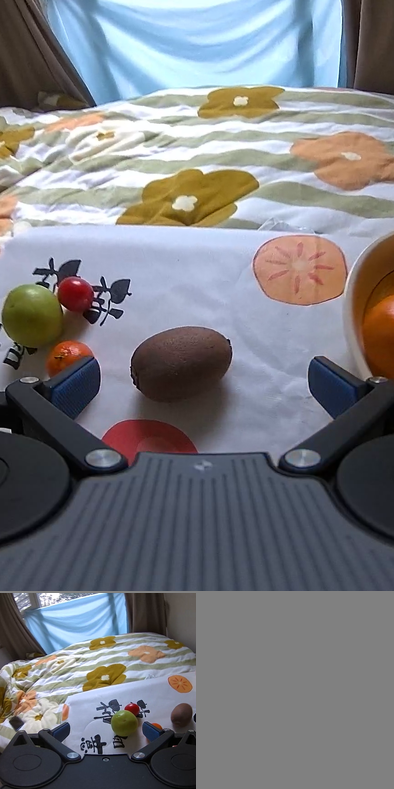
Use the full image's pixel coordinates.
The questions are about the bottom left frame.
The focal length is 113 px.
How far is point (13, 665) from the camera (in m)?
0.772
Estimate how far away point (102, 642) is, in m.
1.017
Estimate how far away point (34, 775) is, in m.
0.038
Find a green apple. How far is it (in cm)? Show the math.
Location: (124, 722)
Opposite edges: (112, 730), (135, 716)
Apparent size = √((135 − 112)² + (730 − 716)²) = 27 px
Physical size ≈ 4.9 cm
Distance = focal length × physical size ÷ apparent size = 113 × 4.9 ÷ 27 = 20.5 cm
